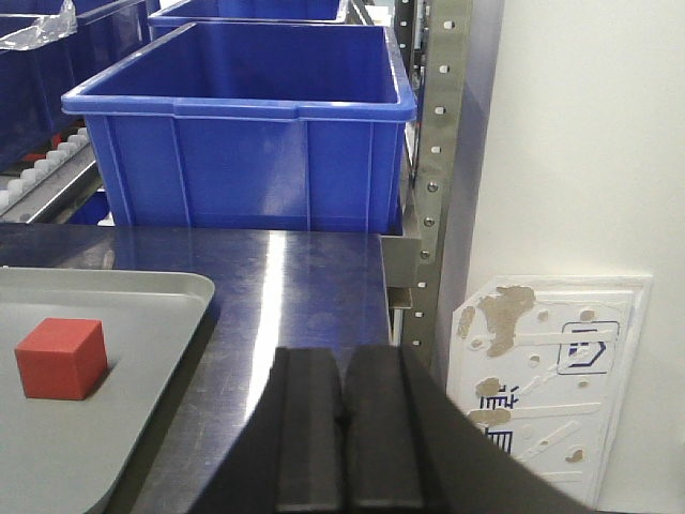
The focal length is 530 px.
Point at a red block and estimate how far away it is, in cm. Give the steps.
Location: (62, 358)
Edges: (61, 318), (61, 399)
Apparent span = 399 - 318 = 81 px
Actual span ~ 4.9 cm
Distance = focal length * actual span / apparent span = 530 * 4.9 / 81 = 32.1 cm
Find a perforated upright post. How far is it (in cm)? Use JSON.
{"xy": [439, 161], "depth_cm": 68.0}
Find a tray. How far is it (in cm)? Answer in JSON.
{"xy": [139, 300], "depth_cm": 42.3}
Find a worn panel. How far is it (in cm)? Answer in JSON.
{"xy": [546, 364], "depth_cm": 87.7}
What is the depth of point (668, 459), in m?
0.982
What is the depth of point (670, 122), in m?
0.731
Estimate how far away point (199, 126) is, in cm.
53.0
